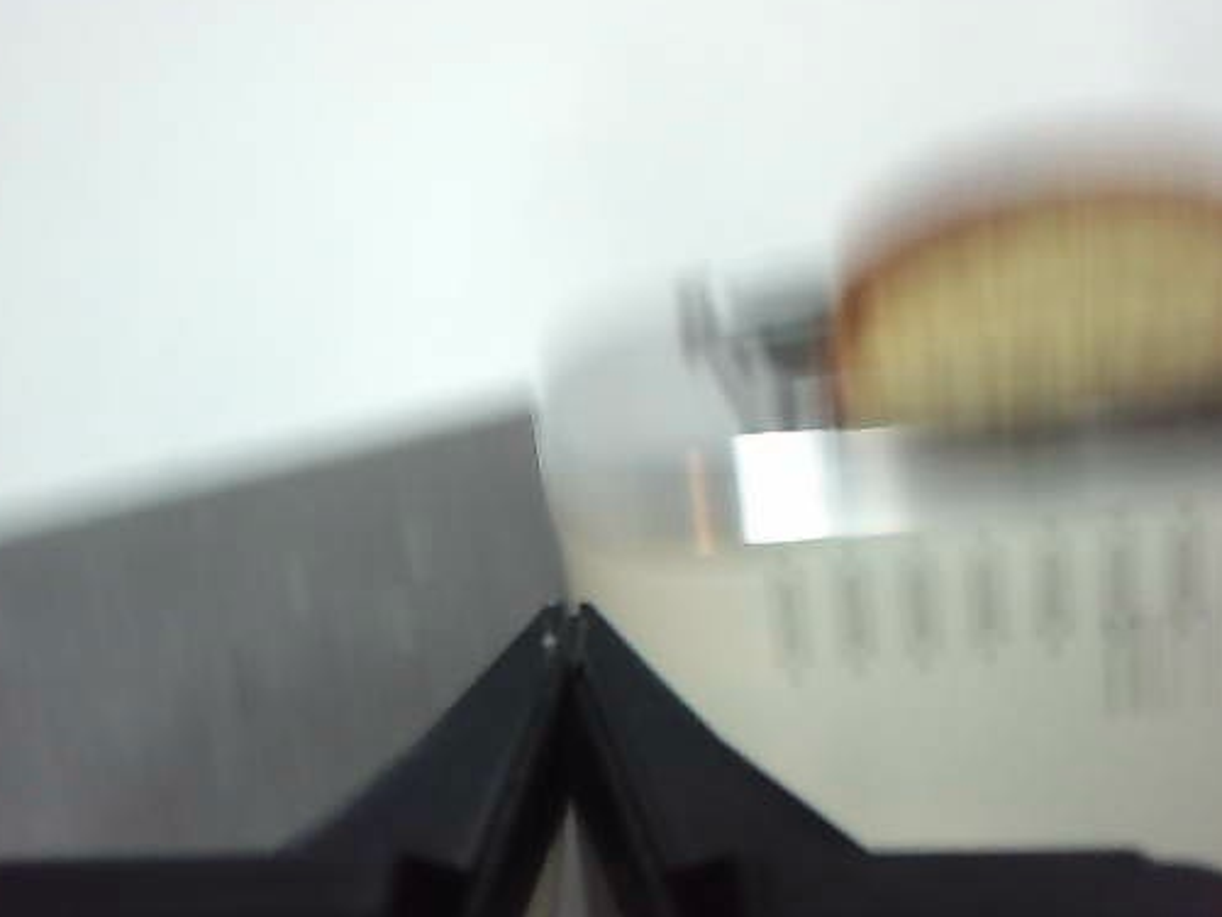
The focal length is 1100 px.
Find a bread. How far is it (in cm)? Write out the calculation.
Position in the image: (1028, 306)
Edge pixels: (1056, 189), (1084, 412)
Span in the image = sqrt((1084 - 1056)^2 + (412 - 189)^2) = 225 px
True span ≈ 4.7 cm
Distance = focal length * true span / span in the image = 1100 * 4.7 / 225 = 23.0 cm
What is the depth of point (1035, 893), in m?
0.055
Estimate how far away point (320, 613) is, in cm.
56.2
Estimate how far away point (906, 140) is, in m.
0.740
